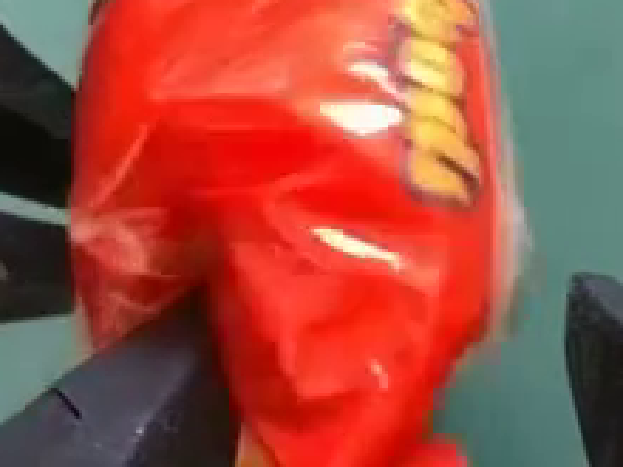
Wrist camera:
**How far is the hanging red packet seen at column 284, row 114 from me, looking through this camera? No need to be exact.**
8 cm

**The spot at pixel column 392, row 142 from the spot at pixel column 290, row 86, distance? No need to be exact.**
1 cm

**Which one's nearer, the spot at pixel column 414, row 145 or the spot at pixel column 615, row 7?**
The spot at pixel column 414, row 145

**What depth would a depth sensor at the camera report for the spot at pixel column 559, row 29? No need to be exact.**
15 cm

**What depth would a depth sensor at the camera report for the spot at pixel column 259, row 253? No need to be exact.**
9 cm

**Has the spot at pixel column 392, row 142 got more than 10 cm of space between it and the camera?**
No

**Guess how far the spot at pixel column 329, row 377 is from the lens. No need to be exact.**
8 cm

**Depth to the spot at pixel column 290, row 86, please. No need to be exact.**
8 cm

